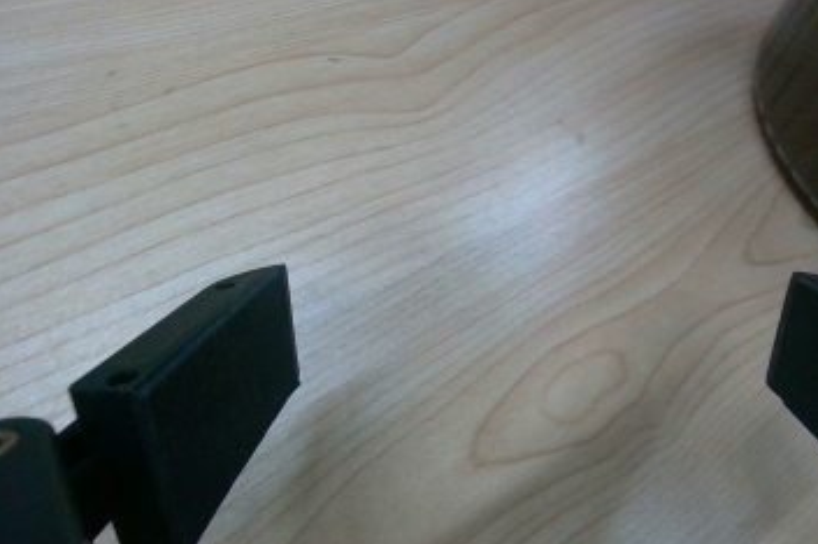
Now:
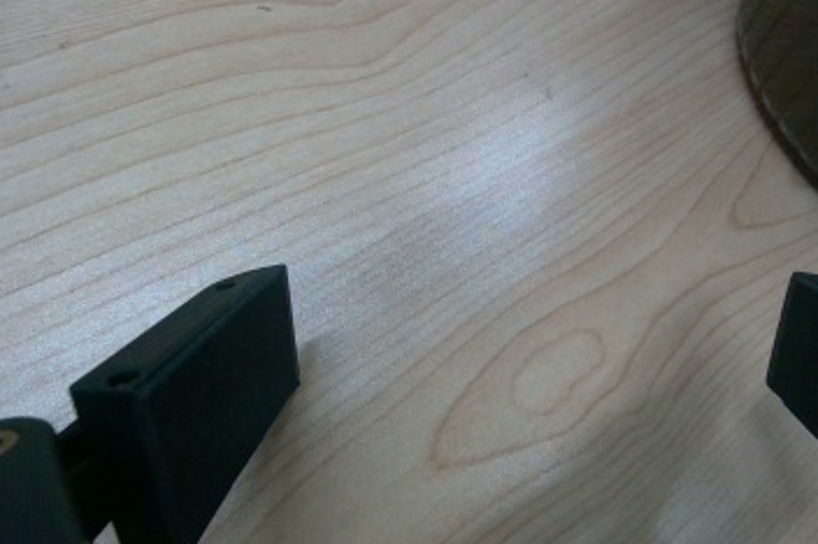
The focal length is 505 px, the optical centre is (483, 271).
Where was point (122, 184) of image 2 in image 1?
[213, 209]
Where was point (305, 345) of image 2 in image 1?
[362, 353]
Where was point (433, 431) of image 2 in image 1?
[473, 433]
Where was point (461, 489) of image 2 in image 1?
[497, 485]
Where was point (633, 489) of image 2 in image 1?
[650, 494]
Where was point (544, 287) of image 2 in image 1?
[574, 310]
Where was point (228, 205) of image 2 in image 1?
[301, 230]
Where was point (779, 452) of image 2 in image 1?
[786, 469]
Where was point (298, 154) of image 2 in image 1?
[361, 187]
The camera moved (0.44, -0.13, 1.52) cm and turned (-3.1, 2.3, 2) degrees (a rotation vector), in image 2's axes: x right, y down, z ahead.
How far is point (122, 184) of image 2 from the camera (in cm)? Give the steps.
In image 1: (213, 209)
Lens distortion: small
Without the rotation = (213, 209) rotated by (3.1, -2.3, -2) degrees = (182, 189)
Disparity in x = 182 - 122 = 60 px
Pixels from centre = 182 - 483 = -301 px
Depth = (focal length × move right - pixels from centre × move ahead) / disparity = (505 × 0.44 - (-301) × 1.52) / 60 = (222.2 - (-457.52)) / 60 = 679.72 / 60 = 11.3 cm
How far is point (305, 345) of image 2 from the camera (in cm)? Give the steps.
In image 1: (362, 353)
Lens distortion: small
Without the rotation = (362, 353) rotated by (3.1, -2.3, -2) degrees = (344, 330)
Disparity in x = 344 - 305 = 39 px
Pixels from centre = 344 - 483 = -139 px
Depth = (focal length × move right - pixels from centre × move ahead) / disparity = (505 × 0.44 - (-139) × 1.52) / 39 = (222.2 - (-211.28)) / 39 = 433.48 / 39 = 11.1 cm
